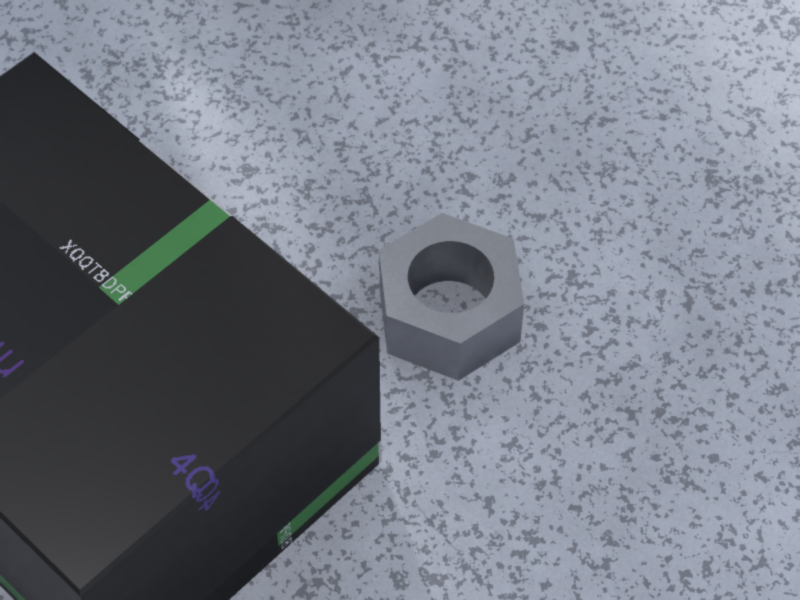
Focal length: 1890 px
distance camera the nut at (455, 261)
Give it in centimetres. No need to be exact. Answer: 45
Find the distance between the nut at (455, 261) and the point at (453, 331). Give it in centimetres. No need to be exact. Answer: 3
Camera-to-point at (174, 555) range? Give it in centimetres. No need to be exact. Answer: 38
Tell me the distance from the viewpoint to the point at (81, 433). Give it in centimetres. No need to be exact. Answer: 37
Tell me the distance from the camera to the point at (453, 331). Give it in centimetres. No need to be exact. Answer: 43
